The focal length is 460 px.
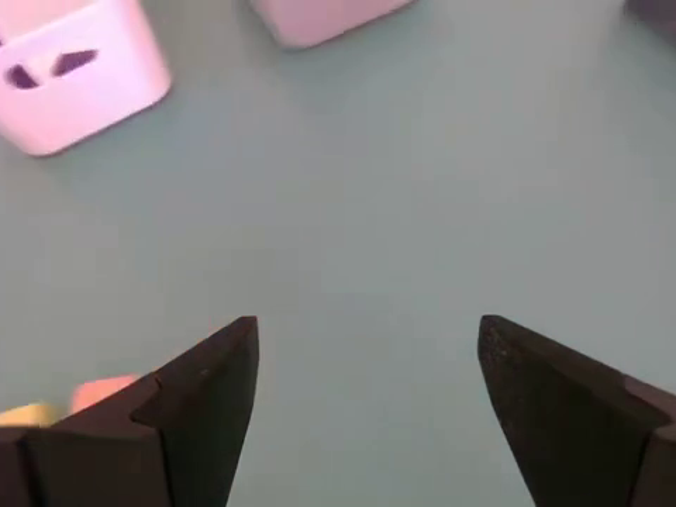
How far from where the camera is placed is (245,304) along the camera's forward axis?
0.239 meters

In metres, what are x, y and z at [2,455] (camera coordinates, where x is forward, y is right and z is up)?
(0.034, -0.026, -0.015)

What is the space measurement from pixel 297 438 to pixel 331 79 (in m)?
0.240

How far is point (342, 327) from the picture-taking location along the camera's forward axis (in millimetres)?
224

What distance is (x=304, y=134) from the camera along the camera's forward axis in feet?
0.983

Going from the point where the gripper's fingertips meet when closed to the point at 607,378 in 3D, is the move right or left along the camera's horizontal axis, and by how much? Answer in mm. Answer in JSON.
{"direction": "right", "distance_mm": 36}

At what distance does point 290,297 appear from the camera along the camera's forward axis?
0.237 m

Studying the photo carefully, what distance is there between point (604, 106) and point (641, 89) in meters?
0.026

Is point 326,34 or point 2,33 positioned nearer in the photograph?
point 326,34

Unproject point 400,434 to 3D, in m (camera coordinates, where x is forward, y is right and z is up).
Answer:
(0.194, 0.026, -0.077)

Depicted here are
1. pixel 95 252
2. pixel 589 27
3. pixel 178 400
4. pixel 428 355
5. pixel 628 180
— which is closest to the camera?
pixel 178 400

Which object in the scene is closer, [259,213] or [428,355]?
[428,355]

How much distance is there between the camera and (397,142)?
0.929 ft

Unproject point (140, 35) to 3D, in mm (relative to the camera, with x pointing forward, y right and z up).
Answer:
(298, -132, 145)

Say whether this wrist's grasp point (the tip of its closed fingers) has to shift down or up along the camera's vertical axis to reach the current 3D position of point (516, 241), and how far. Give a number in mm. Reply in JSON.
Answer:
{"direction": "up", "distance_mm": 25}

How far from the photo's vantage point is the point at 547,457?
0.080 meters

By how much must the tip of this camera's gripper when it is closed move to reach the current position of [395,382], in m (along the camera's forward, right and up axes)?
(0.097, 0.019, -0.039)

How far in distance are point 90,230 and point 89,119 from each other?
0.285ft

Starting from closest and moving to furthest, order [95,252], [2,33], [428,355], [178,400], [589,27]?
[178,400], [428,355], [95,252], [589,27], [2,33]

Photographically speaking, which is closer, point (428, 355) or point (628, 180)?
point (428, 355)

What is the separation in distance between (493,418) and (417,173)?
0.458 feet

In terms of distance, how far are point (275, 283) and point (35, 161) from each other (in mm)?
225

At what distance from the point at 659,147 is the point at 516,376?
22.9 cm

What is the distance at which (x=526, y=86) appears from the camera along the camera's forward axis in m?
0.292

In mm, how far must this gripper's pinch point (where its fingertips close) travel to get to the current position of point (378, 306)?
119

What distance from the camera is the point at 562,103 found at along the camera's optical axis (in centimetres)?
28.0

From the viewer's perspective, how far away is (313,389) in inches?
8.28
